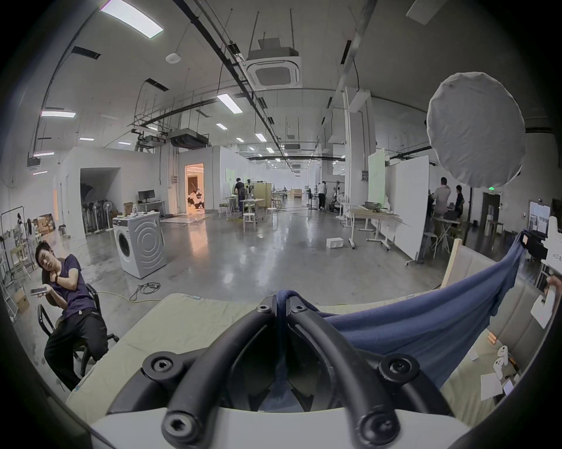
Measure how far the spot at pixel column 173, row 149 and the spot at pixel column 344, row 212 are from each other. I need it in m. 7.57
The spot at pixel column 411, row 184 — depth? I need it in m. 2.37
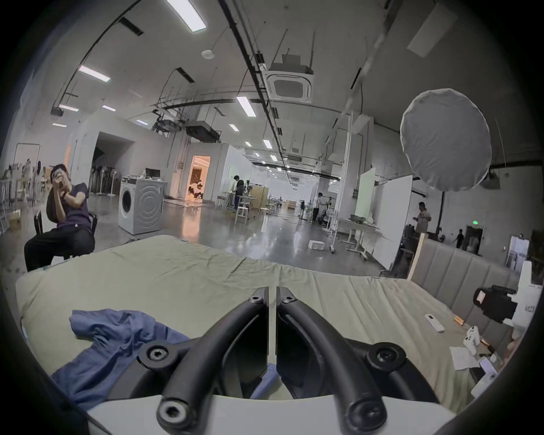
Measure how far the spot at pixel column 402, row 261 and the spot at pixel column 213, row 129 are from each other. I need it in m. 8.47
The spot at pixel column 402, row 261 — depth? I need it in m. 2.62
